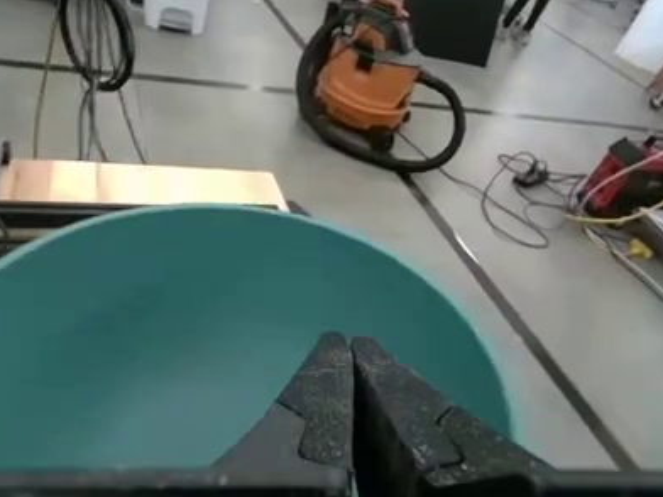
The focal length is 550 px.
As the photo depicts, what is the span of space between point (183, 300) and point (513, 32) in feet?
18.791

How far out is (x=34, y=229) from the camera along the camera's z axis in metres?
0.550

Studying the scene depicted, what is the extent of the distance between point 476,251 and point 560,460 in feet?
3.517

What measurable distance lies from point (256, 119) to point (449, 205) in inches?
43.79

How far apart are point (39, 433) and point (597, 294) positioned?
111.02 inches

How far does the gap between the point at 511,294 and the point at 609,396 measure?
0.551 m

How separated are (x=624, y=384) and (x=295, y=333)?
2322mm

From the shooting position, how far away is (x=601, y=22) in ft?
18.364

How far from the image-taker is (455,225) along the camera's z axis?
2.741m

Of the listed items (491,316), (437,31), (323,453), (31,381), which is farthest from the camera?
(437,31)

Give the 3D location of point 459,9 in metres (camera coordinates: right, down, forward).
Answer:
(0.927, -1.756, 4.106)

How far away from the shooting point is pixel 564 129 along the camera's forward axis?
4.192m

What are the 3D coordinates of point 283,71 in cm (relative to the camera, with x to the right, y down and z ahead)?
(-30.9, -110.1, 341.6)

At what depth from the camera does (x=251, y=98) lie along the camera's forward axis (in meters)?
3.088

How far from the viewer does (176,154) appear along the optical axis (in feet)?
7.905

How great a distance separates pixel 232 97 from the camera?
3.031 m

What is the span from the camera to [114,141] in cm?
228.5

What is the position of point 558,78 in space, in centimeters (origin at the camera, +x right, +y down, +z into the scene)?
(195.3, -146.7, 486.9)

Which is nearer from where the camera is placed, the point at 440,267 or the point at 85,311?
the point at 85,311

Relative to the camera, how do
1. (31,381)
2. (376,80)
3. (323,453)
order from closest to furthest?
(323,453) < (31,381) < (376,80)

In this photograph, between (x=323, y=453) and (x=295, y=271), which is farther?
(x=295, y=271)

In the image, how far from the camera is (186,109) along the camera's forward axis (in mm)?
2757

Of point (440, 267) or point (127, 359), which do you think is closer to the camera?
point (127, 359)
